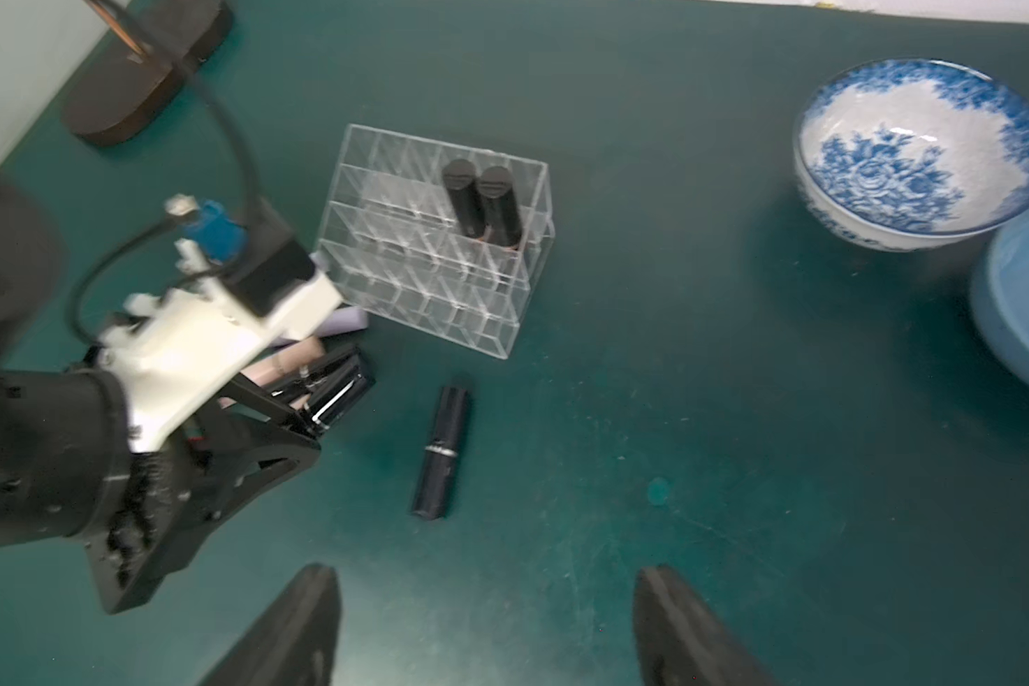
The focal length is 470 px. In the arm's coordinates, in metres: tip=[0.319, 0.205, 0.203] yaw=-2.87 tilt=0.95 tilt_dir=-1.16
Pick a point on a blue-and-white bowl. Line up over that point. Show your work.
Blue-and-white bowl: pixel (919, 151)
Where the gripper would land: (544, 587)
Offset right in the picture: about 0.250 m
Offset up in the picture: about 0.230 m
Picture right, in the arm's axes = (cos(yaw), sin(yaw)) = (cos(-2.87), sin(-2.87)) = (-0.963, -0.268)
Picture up, in the arm's axes = (-sin(yaw), cos(yaw)) = (0.268, -0.963)
Move = offset right * picture right + offset up * picture up = 0.250 * (-0.963, -0.268) + 0.230 * (0.268, -0.963) = (-0.179, -0.288) m
Target = tip + move = (0.319, 0.205) + (-0.179, -0.288) = (0.140, -0.083) m
Distance to move = sqrt((-0.179)^2 + (-0.288)^2) = 0.339 m
Already lined up (within 0.02 m)? 0.339 >= 0.02, so no
